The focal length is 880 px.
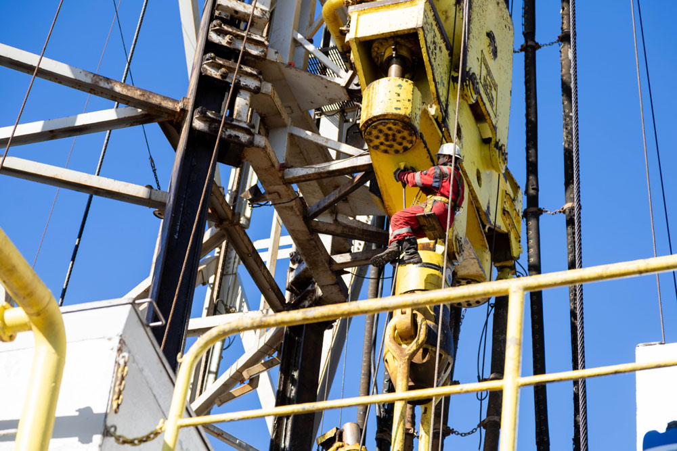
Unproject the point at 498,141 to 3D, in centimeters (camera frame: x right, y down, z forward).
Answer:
(212, -111, 1160)

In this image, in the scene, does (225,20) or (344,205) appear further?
(344,205)

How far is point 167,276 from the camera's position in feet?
29.6

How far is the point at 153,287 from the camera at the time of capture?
28.9 feet

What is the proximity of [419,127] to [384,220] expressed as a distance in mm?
4918

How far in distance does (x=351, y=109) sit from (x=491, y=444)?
7118mm

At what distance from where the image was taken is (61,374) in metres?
3.45

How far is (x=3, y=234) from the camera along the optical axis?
3154mm

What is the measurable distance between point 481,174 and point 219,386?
18.2ft

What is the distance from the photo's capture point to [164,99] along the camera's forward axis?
1008cm

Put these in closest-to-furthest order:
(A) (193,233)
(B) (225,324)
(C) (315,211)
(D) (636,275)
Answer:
1. (D) (636,275)
2. (B) (225,324)
3. (A) (193,233)
4. (C) (315,211)

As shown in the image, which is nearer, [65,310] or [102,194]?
[65,310]

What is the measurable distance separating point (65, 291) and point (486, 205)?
5.22 metres

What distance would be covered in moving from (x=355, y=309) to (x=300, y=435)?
9.29 meters

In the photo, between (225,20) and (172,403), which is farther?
(225,20)

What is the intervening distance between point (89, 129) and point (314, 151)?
3.72 metres

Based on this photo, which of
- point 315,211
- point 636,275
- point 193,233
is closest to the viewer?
point 636,275

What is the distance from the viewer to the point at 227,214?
38.1ft

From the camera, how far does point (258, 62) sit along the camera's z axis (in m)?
11.1

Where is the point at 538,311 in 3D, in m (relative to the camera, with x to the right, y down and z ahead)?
(2.29, 0.99, 10.05)

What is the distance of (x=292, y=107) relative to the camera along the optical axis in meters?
12.1

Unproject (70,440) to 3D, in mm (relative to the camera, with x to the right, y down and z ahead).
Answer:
(-1137, 914, 3723)

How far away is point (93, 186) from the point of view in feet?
33.0
